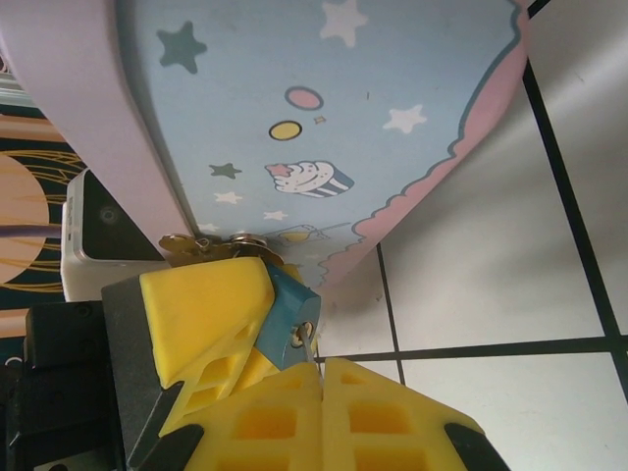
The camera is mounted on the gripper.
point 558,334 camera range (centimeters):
11.3
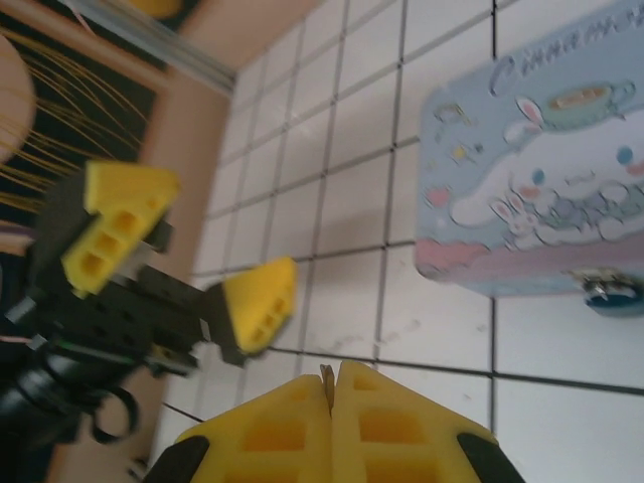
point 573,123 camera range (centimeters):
18.7
